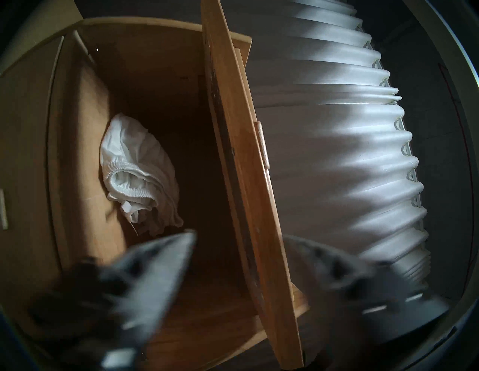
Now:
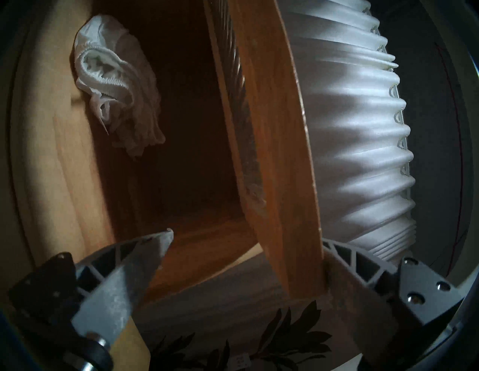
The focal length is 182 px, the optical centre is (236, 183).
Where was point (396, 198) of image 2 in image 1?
[411, 230]
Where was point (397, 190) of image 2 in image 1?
[411, 222]
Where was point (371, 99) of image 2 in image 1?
[376, 136]
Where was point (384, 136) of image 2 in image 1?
[392, 170]
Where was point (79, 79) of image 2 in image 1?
[110, 195]
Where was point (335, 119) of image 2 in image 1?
[341, 159]
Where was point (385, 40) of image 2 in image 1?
[388, 73]
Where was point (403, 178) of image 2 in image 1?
[416, 209]
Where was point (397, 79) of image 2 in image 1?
[402, 112]
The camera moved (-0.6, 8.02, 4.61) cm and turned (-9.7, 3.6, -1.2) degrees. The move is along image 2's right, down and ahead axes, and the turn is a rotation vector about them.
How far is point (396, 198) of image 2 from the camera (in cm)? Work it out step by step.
Same point in image 1: (411, 230)
Lens distortion: too large to triangulate
Depth ≈ 147.0 cm
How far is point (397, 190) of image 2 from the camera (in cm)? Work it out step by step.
Same point in image 1: (411, 222)
Lens distortion: too large to triangulate
Depth ≈ 140.6 cm
